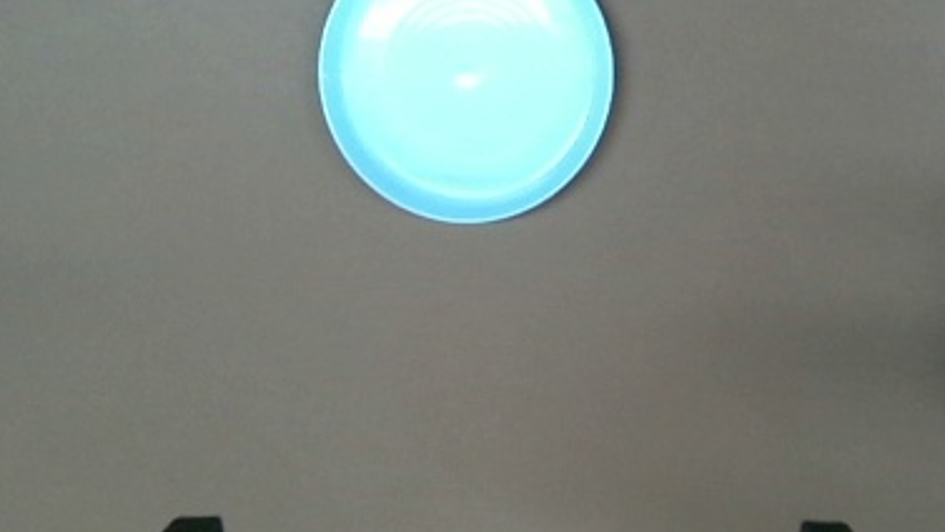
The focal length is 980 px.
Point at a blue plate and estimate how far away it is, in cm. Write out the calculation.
Location: (467, 53)
Edge pixels: (319, 72), (612, 72)
Size in pixels = 612 - 319 = 293 px
Actual size ≈ 18.4 cm
Depth = focal length · actual size / size in pixels = 980 · 18.4 / 293 = 61.5 cm
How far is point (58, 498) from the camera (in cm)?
68.6
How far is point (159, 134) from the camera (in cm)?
64.3
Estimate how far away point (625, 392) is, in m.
0.640
